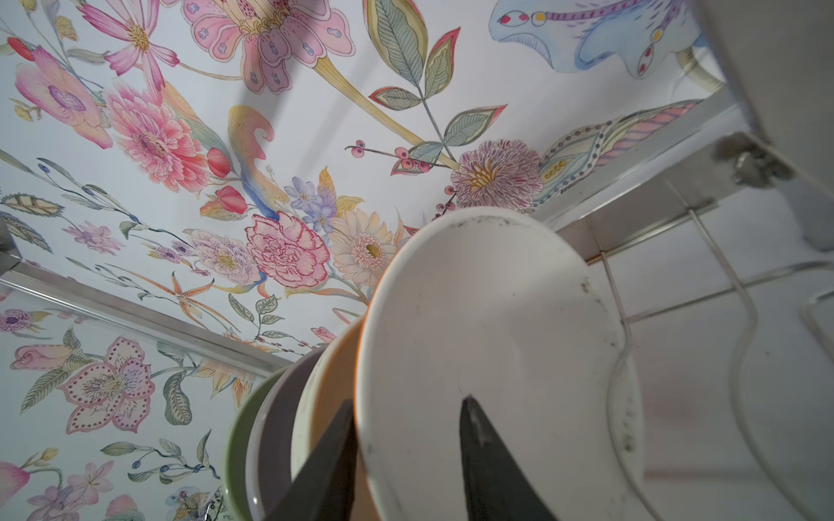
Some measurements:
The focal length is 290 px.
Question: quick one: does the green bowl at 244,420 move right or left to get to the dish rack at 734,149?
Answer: Right.

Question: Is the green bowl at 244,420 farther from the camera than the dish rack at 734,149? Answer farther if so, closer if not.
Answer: Farther.

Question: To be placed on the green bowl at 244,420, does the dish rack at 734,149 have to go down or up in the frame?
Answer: Down.

